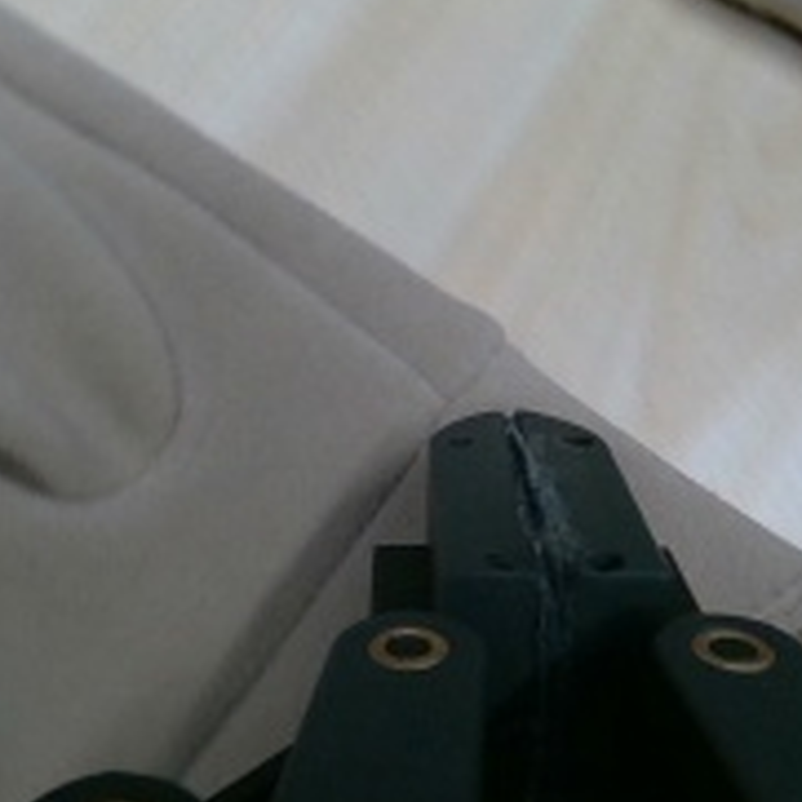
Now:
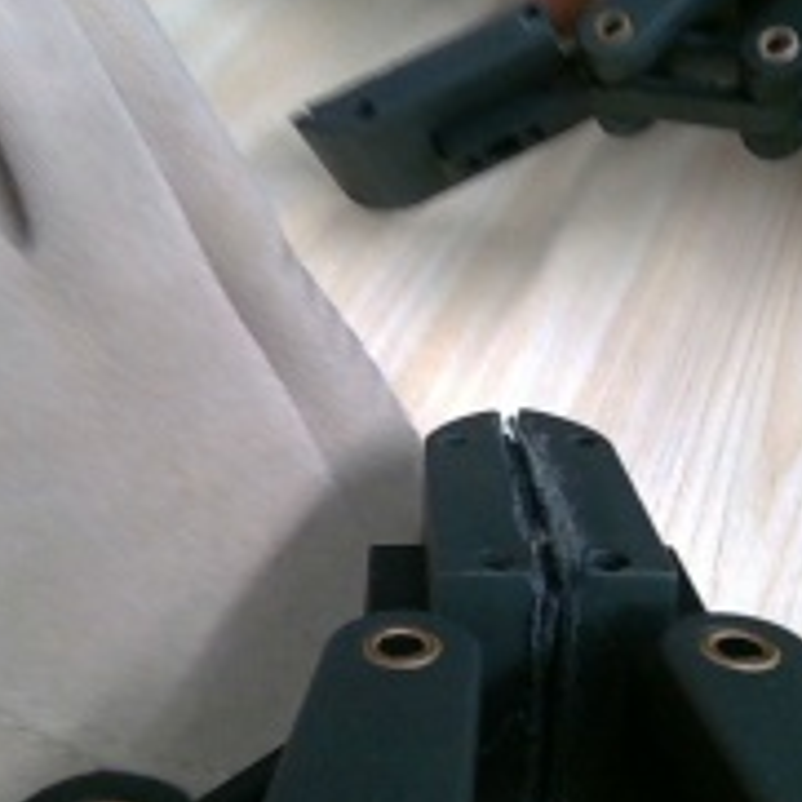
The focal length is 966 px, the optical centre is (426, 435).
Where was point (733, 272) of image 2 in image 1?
out of view
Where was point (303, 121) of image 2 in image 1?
moved
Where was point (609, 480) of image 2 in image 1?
on the gripper
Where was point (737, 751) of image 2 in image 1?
on the gripper
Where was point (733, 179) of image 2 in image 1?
out of view
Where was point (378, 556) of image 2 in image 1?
on the gripper
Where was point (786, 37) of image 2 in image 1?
out of view
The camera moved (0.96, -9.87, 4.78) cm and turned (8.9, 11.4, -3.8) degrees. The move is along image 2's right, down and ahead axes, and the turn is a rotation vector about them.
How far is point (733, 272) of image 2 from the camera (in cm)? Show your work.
In image 1: out of view, so can't triangulate
Depth by eye ~ 19.8 cm
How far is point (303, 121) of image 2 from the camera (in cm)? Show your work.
In image 1: it moved, so can't triangulate
Depth by eye ~ 14.2 cm
